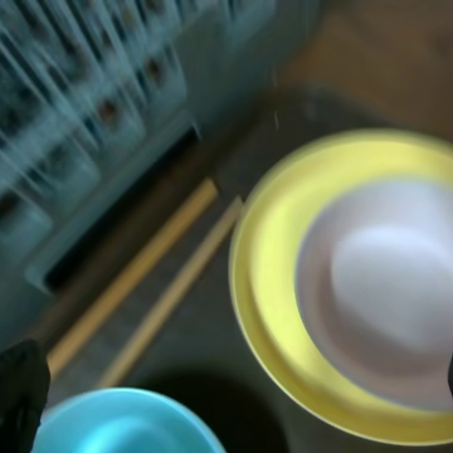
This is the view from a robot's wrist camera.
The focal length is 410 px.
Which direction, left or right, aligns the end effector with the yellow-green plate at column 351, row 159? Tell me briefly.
Easy: right.

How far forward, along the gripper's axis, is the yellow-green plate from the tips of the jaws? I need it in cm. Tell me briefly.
The yellow-green plate: 20.1 cm.

